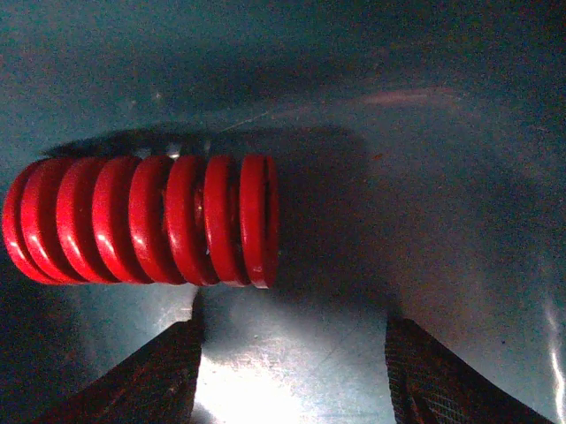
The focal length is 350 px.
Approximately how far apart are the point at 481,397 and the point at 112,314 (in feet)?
0.31

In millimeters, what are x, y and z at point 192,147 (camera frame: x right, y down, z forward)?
(-25, -18, 90)

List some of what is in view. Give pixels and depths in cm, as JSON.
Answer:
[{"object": "large red spring", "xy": [146, 222], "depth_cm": 7.0}]

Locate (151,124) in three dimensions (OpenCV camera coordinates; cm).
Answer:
(-3.5, -2.4, 8.8)

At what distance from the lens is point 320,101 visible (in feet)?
0.28

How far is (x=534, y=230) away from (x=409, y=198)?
3.2 cm

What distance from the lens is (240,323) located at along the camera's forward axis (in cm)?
9.7

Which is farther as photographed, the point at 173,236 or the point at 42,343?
the point at 42,343

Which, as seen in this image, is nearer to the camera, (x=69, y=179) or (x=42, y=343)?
(x=69, y=179)

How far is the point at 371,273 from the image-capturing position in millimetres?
92

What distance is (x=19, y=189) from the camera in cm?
7.6

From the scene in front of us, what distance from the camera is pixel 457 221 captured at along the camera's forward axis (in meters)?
0.09

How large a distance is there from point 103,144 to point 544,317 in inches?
4.92

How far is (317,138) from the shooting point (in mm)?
87

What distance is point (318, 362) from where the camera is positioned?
97 mm

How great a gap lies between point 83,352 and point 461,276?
110mm

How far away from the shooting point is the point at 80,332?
101mm
